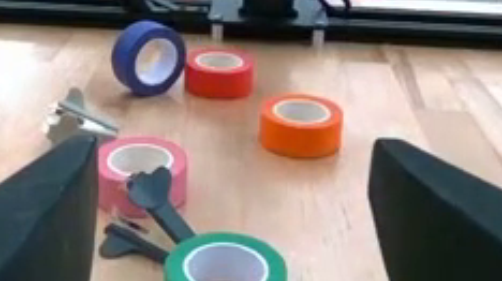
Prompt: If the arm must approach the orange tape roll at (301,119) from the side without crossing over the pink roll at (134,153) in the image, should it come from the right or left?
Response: right

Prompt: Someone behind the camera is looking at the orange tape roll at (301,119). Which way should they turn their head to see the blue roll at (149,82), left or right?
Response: left

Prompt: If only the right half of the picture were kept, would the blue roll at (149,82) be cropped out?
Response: yes

